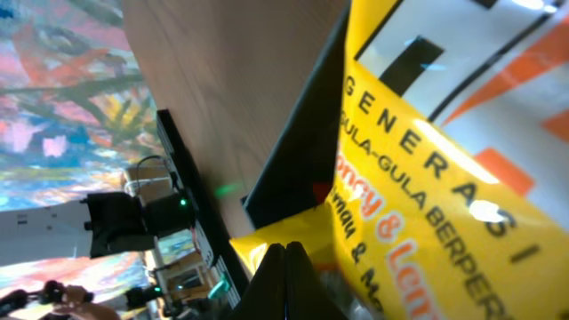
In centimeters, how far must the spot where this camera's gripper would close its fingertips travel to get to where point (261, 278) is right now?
2.8

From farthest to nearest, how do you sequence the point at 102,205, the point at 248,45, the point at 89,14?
the point at 89,14 → the point at 102,205 → the point at 248,45

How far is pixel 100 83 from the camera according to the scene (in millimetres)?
1106

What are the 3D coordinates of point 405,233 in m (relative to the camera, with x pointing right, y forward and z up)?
(0.034, 0.079, -0.021)

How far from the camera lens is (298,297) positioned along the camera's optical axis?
0.060 metres

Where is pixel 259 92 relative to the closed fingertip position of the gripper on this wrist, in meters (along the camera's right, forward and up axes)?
(-0.020, 0.161, 0.093)

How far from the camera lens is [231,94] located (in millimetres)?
302

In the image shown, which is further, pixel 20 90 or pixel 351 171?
pixel 20 90

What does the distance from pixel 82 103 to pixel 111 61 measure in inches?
8.75

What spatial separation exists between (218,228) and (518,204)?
42.0 centimetres

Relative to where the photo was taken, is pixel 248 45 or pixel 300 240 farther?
pixel 248 45

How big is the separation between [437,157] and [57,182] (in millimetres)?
1724

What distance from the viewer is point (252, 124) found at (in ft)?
0.922

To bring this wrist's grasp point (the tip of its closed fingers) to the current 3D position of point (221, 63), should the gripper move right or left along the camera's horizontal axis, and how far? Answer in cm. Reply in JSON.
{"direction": "left", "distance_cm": 6.3}

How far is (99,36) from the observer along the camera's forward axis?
3.167 feet

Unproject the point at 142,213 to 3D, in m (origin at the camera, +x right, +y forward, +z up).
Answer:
(-0.208, 0.429, -0.082)

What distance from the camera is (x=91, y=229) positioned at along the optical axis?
1.230ft

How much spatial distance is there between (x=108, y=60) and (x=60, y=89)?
0.197m

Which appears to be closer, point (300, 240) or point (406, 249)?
point (406, 249)

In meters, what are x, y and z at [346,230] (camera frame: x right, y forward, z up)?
(0.021, 0.093, -0.023)

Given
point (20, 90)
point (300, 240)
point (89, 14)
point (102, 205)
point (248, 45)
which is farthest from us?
point (20, 90)

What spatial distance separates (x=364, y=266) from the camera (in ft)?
0.287

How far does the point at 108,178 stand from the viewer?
1.558 metres

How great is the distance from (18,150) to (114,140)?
1.137 ft

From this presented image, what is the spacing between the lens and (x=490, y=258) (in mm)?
66

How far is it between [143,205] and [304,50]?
1.185 feet

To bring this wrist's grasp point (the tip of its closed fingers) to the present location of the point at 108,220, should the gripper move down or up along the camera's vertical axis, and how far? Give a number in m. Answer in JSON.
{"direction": "down", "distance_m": 0.049}
